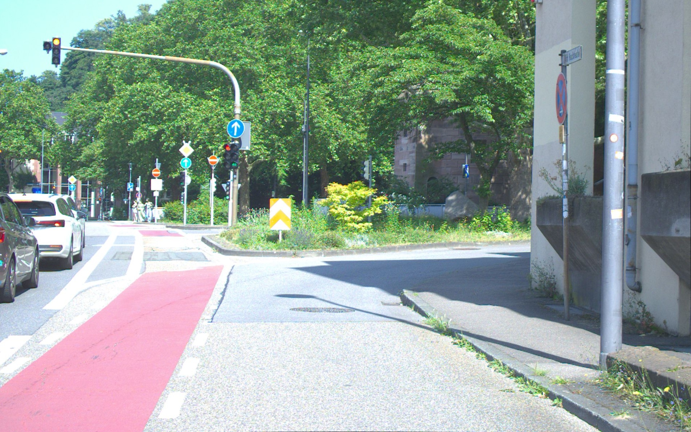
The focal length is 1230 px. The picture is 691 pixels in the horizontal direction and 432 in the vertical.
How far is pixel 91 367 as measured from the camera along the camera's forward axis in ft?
35.3

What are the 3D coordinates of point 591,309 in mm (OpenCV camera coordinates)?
(3131, 1227, 15535)

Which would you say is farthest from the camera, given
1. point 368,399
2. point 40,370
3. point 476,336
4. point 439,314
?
point 439,314

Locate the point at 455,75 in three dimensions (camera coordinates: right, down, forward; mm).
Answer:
(3032, -3645, 33328)

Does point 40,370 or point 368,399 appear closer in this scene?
point 368,399

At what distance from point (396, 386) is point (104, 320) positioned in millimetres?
5827

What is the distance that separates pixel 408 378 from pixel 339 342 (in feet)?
8.14

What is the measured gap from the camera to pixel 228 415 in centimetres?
850

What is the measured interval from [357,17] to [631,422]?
1778 inches

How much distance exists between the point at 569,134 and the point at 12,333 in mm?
7782

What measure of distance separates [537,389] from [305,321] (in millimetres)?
5314

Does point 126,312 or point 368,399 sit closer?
point 368,399

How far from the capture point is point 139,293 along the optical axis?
18.7m

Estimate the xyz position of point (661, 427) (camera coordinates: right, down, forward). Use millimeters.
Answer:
(2017, 1360, 7815)

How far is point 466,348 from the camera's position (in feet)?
40.8

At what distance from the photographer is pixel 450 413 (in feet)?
28.2

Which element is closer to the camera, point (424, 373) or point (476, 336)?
point (424, 373)

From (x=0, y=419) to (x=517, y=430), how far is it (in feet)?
11.3

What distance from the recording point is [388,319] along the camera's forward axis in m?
15.1

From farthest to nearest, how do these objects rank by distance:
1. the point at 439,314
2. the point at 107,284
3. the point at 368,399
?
the point at 107,284 → the point at 439,314 → the point at 368,399

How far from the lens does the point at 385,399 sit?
9.12 m

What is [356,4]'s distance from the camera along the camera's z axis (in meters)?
53.1

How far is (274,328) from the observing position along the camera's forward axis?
1395 centimetres
